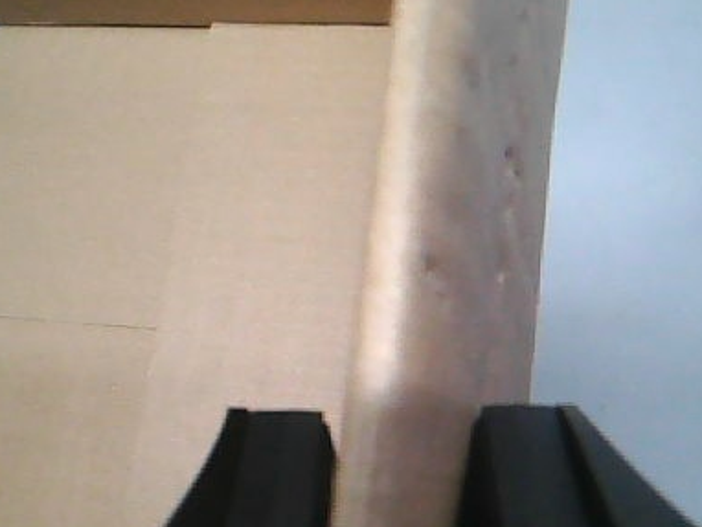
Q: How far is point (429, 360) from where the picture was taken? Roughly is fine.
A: 0.10 m
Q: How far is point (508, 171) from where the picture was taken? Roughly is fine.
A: 0.14 m
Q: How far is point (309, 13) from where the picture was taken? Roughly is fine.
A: 0.35 m
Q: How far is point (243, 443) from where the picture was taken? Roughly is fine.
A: 0.11 m
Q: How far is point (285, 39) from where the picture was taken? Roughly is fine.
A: 0.36 m
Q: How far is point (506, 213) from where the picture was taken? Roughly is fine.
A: 0.14 m
